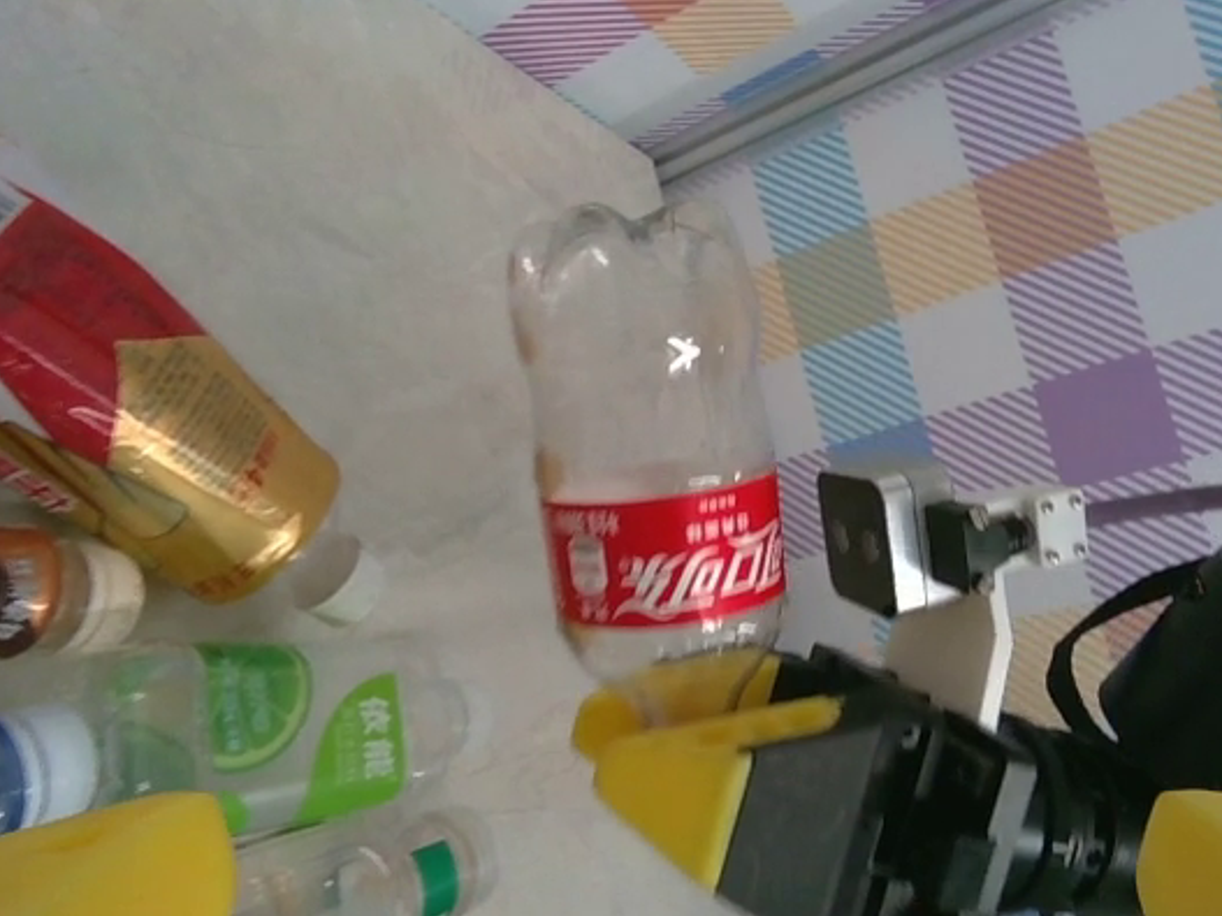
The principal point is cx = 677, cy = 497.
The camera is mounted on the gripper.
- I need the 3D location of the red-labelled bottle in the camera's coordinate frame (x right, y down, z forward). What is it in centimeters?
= (-1.1, -4.4, 21.2)
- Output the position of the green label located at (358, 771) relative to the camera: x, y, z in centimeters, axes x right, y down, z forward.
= (-10.2, 8.8, 29.0)
